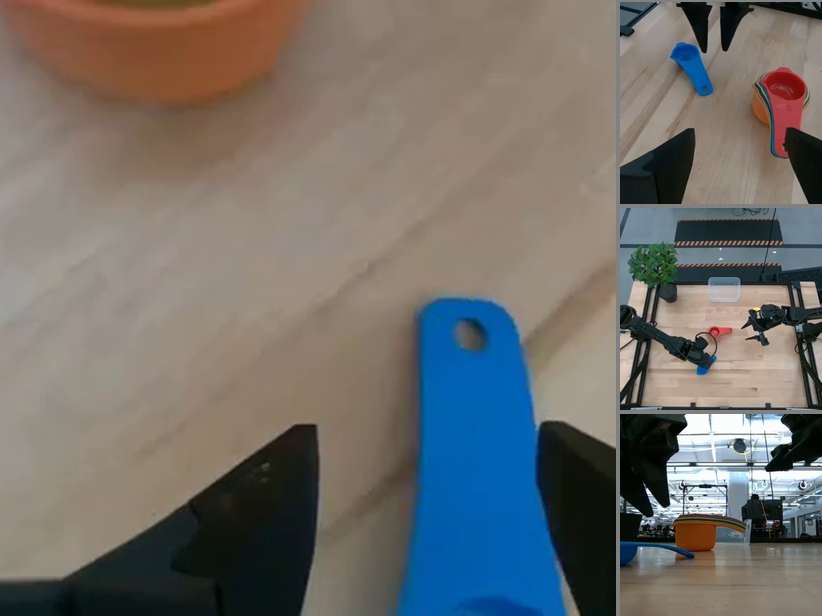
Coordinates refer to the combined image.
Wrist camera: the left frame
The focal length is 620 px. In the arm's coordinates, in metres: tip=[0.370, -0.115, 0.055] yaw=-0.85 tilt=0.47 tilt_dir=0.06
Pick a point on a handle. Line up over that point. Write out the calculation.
Handle: pixel (476, 497)
Where the gripper would land: (342, 420)
Error right in the picture ≈ 0.033 m
Error up in the picture ≈ -0.021 m
Picture right, in the arm's axes = (cos(yaw), sin(yaw)) = (cos(-0.85), sin(-0.85)) = (0.660, -0.751)
Picture up, in the arm's axes = (-sin(yaw), cos(yaw)) = (0.751, 0.660)
Move = error right × picture right + error up × picture up = 0.033 × (0.660, -0.751) + (-0.021) × (0.751, 0.660) = (0.006, -0.039) m
New position = tip + move = (0.370, -0.115) + (0.006, -0.039) = (0.376, -0.154) m
Length of the move = √(0.006² + (-0.039)²) = 0.039 m
Lined up to begin with (within 0.02 m)? 0.039 ≥ 0.02, so no
